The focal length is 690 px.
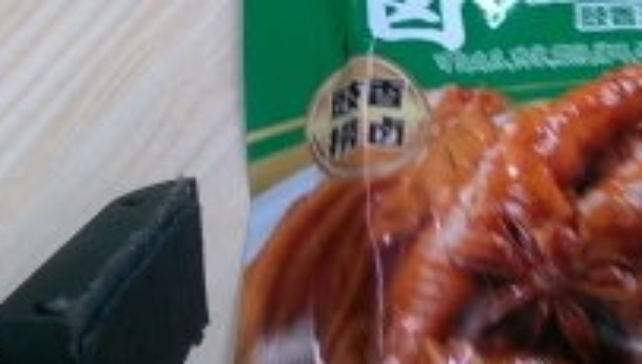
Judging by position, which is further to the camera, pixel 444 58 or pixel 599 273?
pixel 444 58

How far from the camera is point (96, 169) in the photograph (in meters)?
0.139

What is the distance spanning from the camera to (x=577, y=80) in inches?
5.15

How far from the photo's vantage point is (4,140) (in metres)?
0.143

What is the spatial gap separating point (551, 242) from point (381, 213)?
0.099 feet

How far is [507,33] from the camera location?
137mm

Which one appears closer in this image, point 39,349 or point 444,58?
point 39,349

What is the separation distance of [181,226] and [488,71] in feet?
0.235

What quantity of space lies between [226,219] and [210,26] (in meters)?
0.045

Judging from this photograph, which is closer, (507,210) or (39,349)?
(39,349)

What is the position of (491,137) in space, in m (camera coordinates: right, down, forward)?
(0.032, -0.008, 0.126)

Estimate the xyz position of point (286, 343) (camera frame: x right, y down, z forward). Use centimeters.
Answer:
(-0.5, 2.7, 11.7)

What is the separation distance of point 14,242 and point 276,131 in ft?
0.172

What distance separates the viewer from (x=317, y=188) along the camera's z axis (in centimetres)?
12.9

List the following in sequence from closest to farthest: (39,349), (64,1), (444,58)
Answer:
(39,349) → (444,58) → (64,1)

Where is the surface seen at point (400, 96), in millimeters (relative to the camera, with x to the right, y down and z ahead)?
(15, -16, 131)

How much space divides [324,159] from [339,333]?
0.110 ft

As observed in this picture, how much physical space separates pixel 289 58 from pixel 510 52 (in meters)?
0.045

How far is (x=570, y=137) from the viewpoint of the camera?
12.6 centimetres

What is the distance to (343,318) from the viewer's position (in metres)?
0.115

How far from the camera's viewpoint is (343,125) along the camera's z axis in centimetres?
13.1

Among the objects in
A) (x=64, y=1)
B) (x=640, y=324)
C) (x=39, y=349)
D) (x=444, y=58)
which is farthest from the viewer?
(x=64, y=1)

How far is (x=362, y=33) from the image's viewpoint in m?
0.138
